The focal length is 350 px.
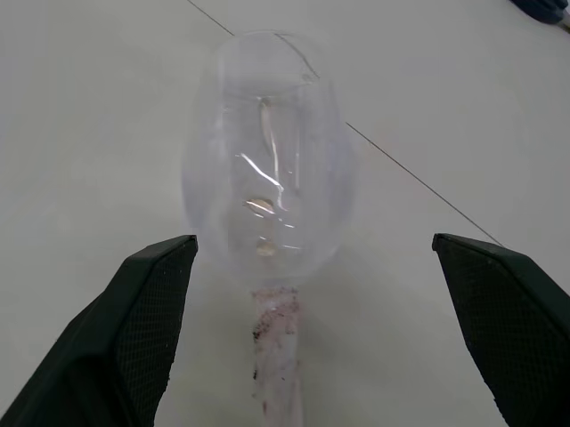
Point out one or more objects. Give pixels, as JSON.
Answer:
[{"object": "wine glass", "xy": [262, 165]}]

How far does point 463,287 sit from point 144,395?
7.6 cm

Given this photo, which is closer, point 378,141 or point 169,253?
point 169,253

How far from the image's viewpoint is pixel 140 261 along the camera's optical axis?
0.240 feet

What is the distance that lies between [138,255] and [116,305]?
17 millimetres

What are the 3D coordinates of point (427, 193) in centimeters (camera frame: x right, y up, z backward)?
(9.5, 1.3, -22.9)

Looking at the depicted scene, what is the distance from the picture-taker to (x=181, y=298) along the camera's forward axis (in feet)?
0.291

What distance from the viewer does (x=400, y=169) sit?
229 millimetres

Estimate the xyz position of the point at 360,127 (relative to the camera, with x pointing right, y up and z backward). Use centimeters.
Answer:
(5.1, 5.6, -22.8)

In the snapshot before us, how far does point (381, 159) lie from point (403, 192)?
0.083 feet

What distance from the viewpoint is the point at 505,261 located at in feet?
0.238

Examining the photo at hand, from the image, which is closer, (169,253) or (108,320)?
(108,320)

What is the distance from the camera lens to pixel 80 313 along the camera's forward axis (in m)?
0.062

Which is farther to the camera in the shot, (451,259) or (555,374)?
(451,259)

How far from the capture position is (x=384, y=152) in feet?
0.754

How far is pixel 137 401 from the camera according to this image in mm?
63

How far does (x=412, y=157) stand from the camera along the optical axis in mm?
238

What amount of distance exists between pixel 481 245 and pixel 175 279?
0.073 meters
